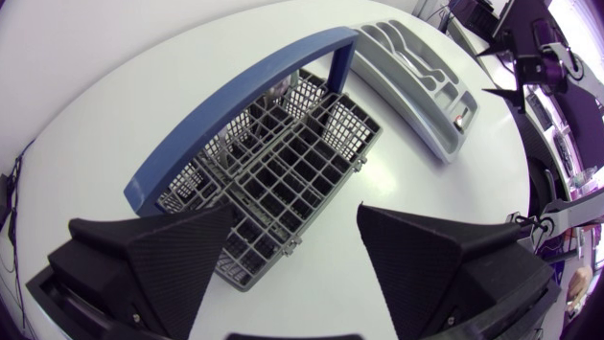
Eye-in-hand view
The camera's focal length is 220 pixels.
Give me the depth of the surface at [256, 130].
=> 8.2 inches.
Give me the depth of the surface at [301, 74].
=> 9.7 inches.
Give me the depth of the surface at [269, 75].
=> 4.5 inches.
